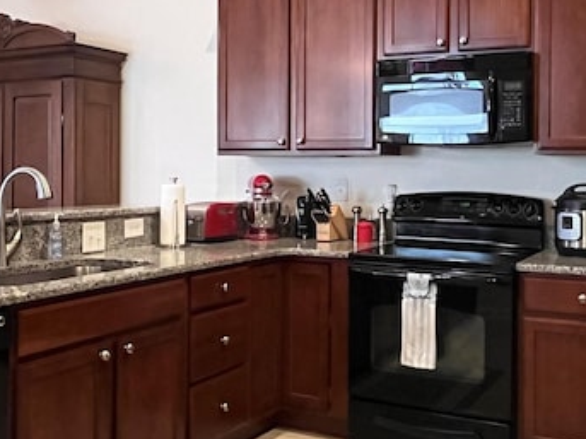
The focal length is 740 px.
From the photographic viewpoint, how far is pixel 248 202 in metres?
4.13

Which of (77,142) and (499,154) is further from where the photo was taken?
(77,142)

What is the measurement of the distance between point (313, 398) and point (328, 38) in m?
1.80

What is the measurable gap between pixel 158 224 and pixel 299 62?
3.64 ft

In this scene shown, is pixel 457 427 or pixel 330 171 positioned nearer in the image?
pixel 457 427

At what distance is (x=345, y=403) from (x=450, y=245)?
3.03ft

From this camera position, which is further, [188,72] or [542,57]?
[188,72]

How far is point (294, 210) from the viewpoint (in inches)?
169

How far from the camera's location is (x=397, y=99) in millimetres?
3548

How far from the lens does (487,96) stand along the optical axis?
130 inches

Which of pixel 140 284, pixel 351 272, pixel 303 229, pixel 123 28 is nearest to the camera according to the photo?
pixel 140 284

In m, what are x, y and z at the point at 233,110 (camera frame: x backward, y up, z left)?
(-4.07, 0.61, 0.33)

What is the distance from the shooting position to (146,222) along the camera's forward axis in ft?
11.9

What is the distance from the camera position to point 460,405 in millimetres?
3182

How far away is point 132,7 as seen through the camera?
16.1 ft

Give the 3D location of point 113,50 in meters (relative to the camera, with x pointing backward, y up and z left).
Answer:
(-4.95, 1.14, 1.20)

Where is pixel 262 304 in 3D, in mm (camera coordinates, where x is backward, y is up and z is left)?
(-3540, -401, 143)

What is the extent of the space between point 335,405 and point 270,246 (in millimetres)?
823

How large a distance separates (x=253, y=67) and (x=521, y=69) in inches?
57.3

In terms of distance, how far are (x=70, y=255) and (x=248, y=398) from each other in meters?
1.04

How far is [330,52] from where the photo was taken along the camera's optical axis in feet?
12.3

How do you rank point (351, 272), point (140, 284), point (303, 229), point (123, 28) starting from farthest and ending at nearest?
point (123, 28), point (303, 229), point (351, 272), point (140, 284)

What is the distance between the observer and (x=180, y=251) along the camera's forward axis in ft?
11.3
